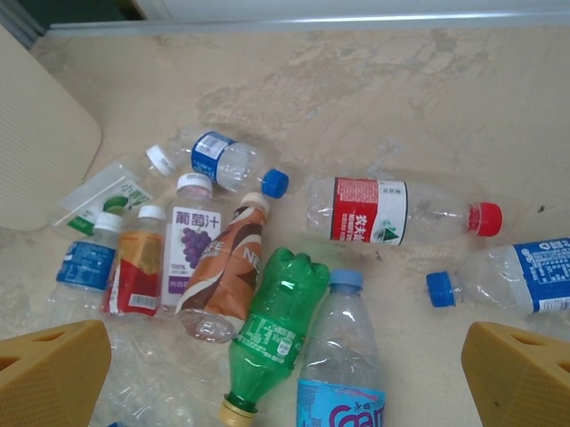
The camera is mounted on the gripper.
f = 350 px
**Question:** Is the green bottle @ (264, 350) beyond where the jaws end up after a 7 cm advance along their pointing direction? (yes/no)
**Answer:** yes

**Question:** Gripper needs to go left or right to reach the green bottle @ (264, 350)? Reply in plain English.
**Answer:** The lateral correction needed for the green bottle @ (264, 350) is to the left.

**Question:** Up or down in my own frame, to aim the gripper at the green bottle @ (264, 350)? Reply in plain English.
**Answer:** To aim directly at the green bottle @ (264, 350), the end effector must shift, in its own frame, down.

